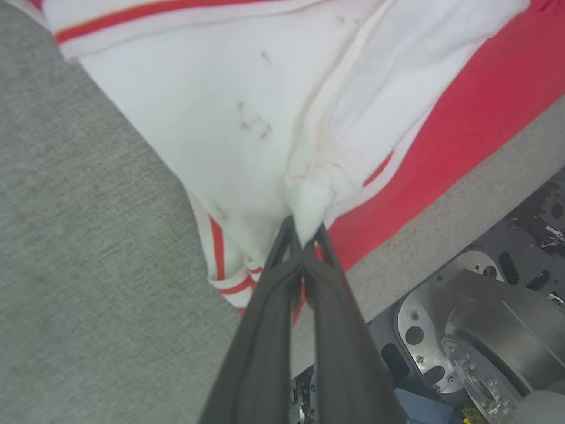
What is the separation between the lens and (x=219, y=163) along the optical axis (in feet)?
0.391

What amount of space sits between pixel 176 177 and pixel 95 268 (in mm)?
50

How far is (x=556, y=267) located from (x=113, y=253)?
561 millimetres

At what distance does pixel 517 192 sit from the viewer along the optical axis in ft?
0.577

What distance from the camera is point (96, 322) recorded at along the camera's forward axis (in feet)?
0.427

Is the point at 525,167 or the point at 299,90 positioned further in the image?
the point at 525,167

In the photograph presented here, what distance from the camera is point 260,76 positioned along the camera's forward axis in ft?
0.377

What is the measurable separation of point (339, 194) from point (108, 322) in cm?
11.2

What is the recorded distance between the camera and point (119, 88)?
0.114 metres

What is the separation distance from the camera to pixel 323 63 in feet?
0.376

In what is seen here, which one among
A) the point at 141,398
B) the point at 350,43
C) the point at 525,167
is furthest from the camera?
the point at 525,167

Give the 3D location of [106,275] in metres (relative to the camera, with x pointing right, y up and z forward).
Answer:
(-0.072, -0.026, 0.128)

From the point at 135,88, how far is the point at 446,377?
50.2cm

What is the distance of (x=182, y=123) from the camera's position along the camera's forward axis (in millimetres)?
117

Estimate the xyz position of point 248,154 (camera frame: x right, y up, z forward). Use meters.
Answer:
(-0.014, 0.023, 0.118)

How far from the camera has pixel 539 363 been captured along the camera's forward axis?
0.812 feet

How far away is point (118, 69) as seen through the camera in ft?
0.364

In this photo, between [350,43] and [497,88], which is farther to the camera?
[497,88]

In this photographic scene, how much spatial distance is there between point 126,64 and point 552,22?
0.223 metres

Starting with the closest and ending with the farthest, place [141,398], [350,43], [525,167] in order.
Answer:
1. [350,43]
2. [141,398]
3. [525,167]

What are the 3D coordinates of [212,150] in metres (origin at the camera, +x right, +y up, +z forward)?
(-0.028, 0.025, 0.119)

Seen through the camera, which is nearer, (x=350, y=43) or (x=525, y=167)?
(x=350, y=43)
